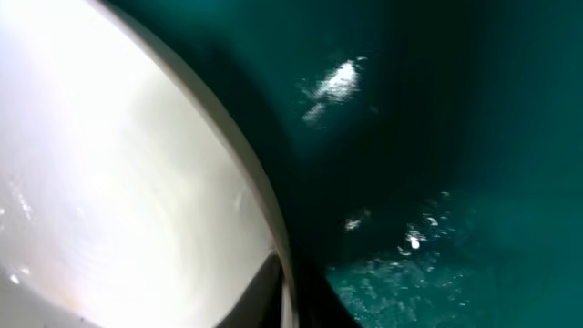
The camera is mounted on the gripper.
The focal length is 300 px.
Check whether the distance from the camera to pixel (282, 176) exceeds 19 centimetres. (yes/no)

No

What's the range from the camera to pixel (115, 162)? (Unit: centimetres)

10.3

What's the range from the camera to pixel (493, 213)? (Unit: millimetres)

75

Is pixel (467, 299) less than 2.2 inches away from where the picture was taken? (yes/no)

No

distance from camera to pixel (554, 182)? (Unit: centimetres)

6.8

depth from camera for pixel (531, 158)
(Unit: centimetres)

6.7

